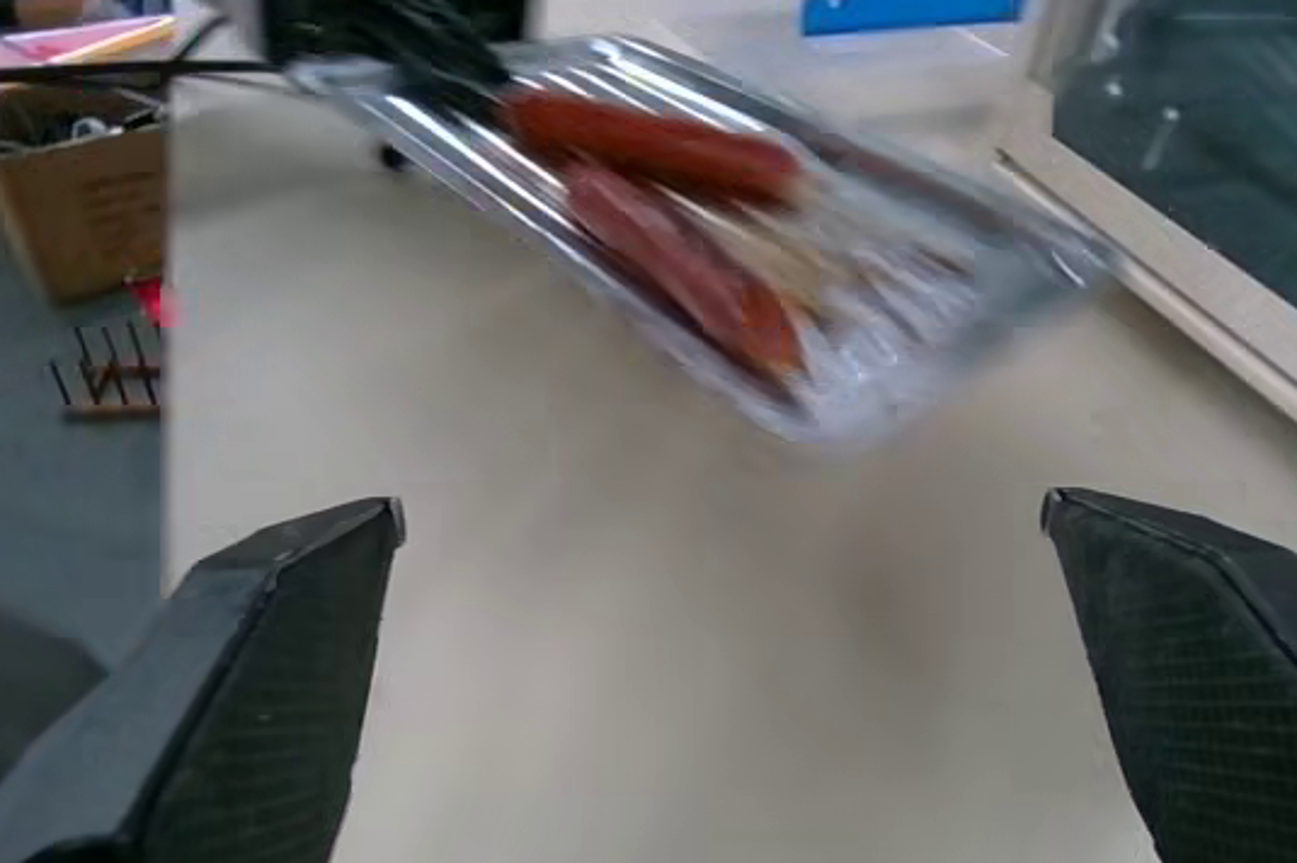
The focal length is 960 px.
object width the sausage located at (706,163) (mm) = 18
